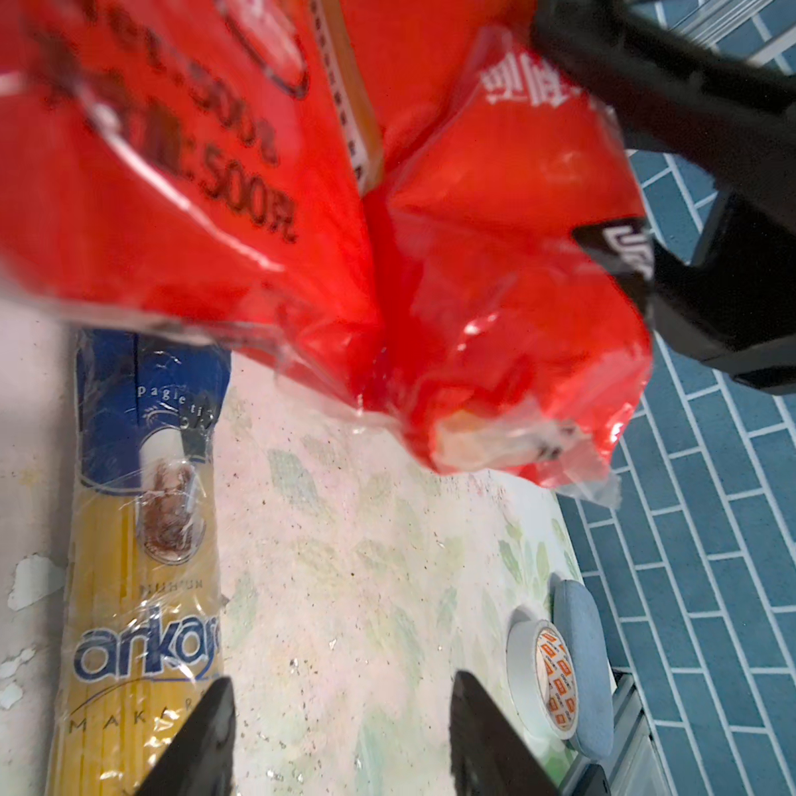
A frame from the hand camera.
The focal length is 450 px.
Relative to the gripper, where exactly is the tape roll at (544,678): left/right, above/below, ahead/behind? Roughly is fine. right: 19 cm, down: 29 cm, forward: 20 cm
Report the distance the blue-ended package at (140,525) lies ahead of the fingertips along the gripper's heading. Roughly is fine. 9 cm
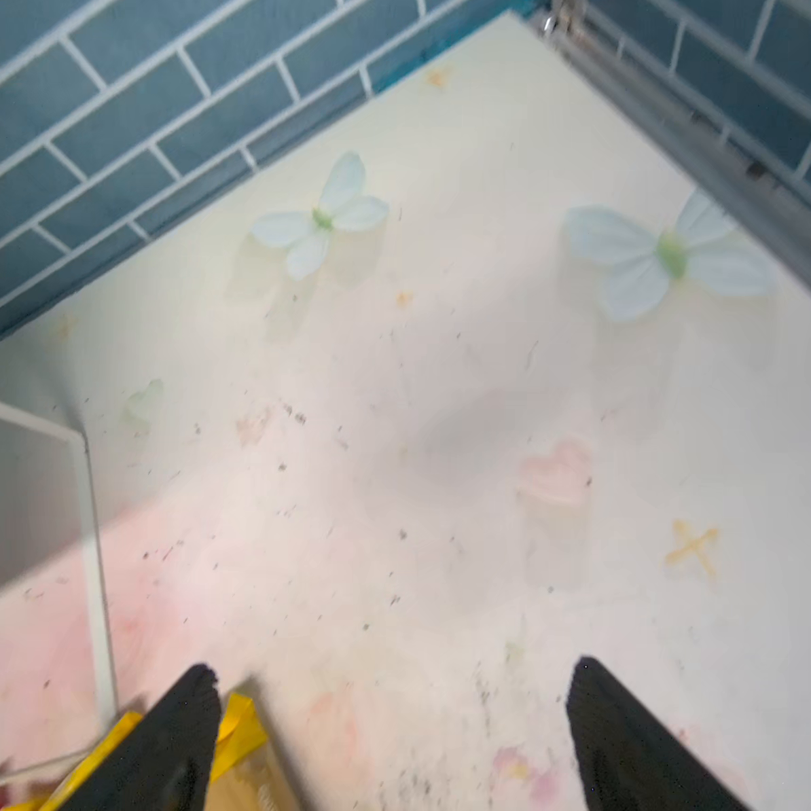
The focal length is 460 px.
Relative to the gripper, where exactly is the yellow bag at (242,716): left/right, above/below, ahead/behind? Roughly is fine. left: 7 cm, down: 15 cm, forward: 8 cm
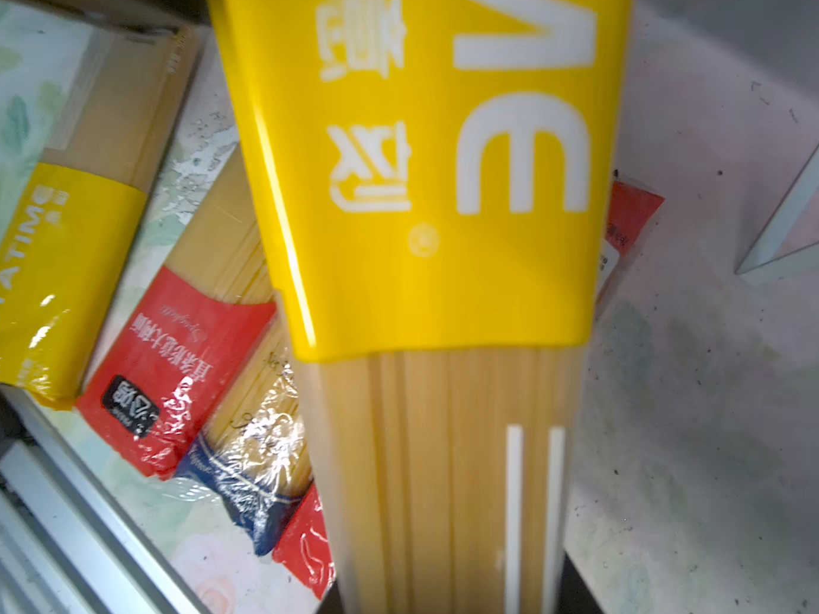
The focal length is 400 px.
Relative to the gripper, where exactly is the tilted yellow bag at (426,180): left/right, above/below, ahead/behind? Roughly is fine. left: 0 cm, up: 8 cm, back: 1 cm
